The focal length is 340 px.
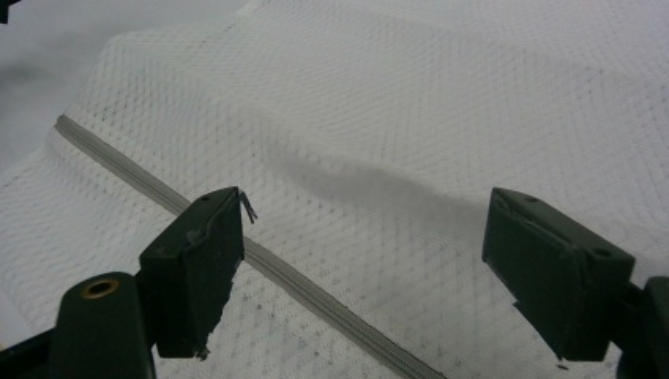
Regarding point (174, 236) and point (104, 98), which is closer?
point (174, 236)

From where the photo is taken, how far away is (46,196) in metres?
0.21

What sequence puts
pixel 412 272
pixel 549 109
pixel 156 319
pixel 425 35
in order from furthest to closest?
pixel 425 35, pixel 549 109, pixel 412 272, pixel 156 319

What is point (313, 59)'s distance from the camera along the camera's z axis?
0.835 feet

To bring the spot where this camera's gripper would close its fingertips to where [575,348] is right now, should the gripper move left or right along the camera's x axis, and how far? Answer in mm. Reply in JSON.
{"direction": "right", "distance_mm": 39}

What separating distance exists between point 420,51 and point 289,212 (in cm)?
15.2

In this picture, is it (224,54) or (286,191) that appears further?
(224,54)

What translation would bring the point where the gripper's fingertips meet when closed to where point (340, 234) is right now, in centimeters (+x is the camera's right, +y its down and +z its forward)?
(-0.6, 1.6, 5.7)

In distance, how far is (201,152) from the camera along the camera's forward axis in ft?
0.69

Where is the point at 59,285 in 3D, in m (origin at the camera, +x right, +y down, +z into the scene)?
(-0.138, 0.048, 0.171)

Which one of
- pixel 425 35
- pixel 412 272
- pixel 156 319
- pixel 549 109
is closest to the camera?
pixel 156 319

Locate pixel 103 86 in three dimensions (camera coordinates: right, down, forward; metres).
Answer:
(-0.166, -0.074, 0.245)

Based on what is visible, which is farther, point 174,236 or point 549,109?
point 549,109

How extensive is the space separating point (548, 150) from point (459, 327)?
4.27 inches

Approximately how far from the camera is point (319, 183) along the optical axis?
0.18 m

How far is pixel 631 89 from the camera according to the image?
0.20 meters

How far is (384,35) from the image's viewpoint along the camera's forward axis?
0.846 feet

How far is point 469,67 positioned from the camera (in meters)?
0.23

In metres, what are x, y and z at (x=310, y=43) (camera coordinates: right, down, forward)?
(-0.018, -0.113, 0.265)

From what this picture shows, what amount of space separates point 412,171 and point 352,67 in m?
0.10

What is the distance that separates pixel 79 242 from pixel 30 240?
0.099 feet

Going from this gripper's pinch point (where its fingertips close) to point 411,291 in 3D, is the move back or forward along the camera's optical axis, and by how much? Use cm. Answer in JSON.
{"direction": "forward", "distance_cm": 3.7}

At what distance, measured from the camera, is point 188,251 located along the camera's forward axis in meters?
0.07

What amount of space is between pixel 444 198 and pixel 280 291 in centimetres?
9.1

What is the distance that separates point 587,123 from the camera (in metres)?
0.19

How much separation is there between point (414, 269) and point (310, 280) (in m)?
0.05

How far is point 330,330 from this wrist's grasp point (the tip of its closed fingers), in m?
0.06
